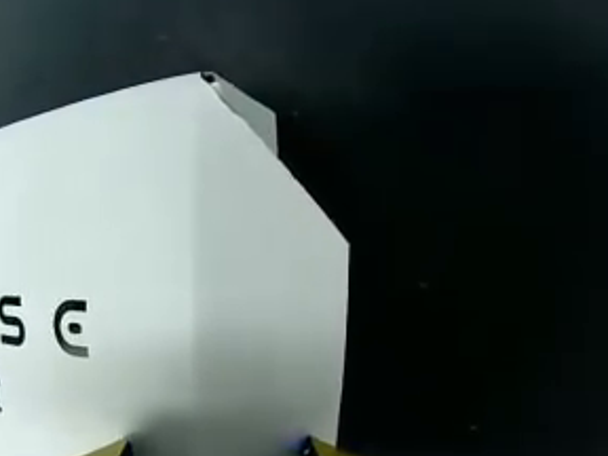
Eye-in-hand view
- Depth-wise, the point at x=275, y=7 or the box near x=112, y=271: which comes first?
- The box near x=112, y=271.
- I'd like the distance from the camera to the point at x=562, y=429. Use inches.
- 4.4 inches.
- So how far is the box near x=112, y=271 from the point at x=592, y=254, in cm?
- 13.1 centimetres.
